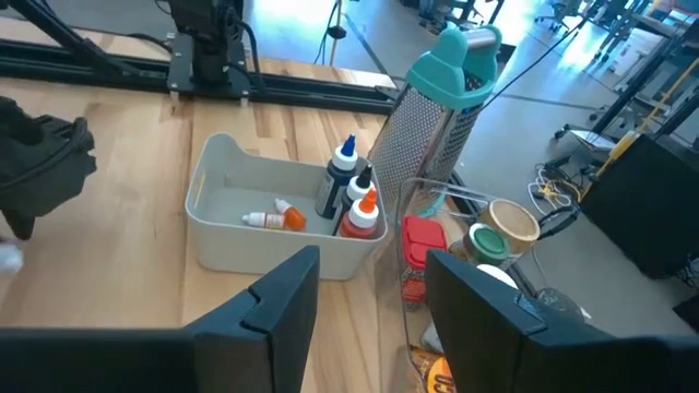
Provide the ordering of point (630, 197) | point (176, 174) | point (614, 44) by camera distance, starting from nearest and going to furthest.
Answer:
1. point (176, 174)
2. point (630, 197)
3. point (614, 44)

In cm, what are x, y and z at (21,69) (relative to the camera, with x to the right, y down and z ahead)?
(-45.6, -18.1, 49.3)

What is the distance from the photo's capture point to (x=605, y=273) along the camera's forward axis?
6.341ft

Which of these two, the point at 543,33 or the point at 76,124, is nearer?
the point at 76,124

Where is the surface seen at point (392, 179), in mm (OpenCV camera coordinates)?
(60, -25, 463)

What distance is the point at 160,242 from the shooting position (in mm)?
374

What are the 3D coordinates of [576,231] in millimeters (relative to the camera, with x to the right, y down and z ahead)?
(1395, 203, 2140)

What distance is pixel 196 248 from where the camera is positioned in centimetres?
34.6

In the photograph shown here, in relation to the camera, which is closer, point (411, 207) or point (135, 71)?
point (411, 207)

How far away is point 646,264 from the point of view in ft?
6.522

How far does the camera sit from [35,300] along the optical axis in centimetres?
30.2

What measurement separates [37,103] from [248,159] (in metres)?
0.311

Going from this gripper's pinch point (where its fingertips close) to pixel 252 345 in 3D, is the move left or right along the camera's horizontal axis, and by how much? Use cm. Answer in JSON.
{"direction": "left", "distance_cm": 2.5}

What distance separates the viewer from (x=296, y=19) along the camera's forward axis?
3.315 metres

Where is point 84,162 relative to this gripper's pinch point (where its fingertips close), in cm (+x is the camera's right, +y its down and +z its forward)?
(-21.9, -4.8, 17.1)

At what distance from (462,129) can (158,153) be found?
1.290 feet

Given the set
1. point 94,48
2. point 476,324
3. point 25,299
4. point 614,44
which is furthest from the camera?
point 614,44

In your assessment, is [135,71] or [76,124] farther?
[135,71]

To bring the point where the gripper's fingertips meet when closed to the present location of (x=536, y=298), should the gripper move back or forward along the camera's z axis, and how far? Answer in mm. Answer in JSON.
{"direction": "forward", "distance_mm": 198}

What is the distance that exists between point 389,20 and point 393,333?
4388 mm

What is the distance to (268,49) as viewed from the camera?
270.6cm

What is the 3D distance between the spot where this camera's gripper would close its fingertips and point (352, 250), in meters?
0.247

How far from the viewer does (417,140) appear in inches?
16.74

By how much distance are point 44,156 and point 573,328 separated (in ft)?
1.100

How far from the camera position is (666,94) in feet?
8.846

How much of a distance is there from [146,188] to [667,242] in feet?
8.084

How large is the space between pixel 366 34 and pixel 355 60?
69.4 centimetres
